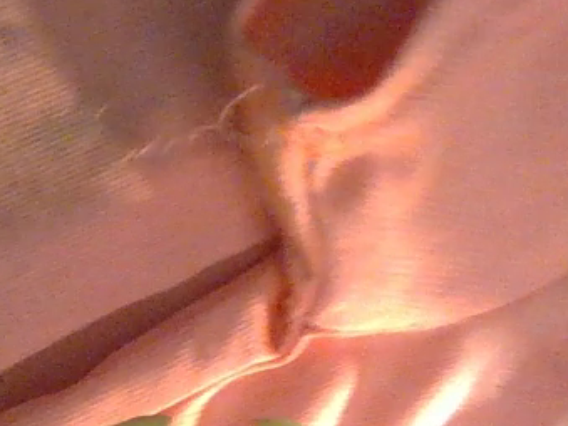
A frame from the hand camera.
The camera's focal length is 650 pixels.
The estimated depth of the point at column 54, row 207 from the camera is 5.0 in.
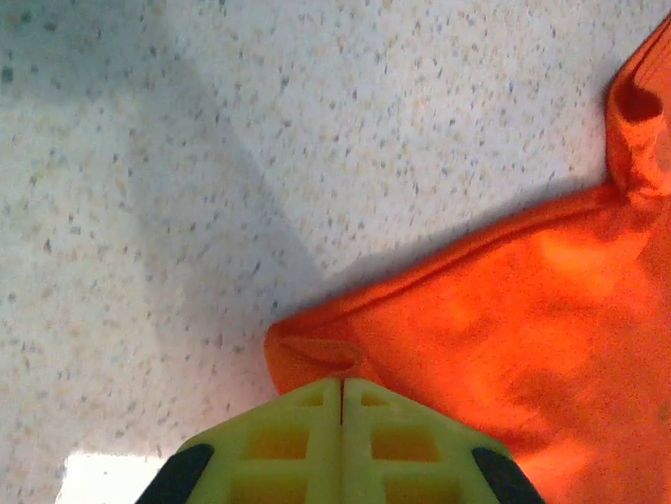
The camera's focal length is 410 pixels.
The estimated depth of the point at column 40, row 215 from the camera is 5.6 in.
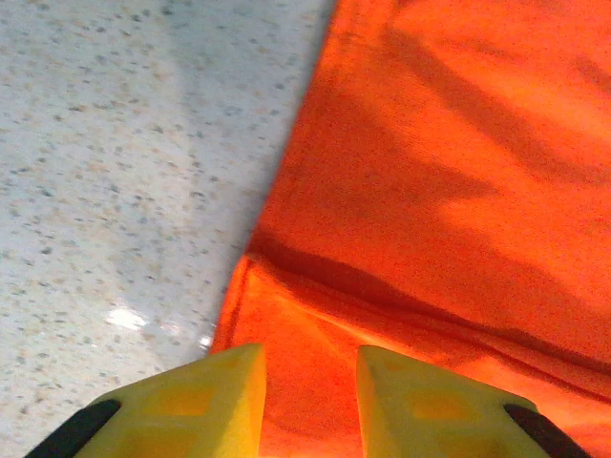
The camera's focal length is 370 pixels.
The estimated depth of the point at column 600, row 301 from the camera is 7.9 in.
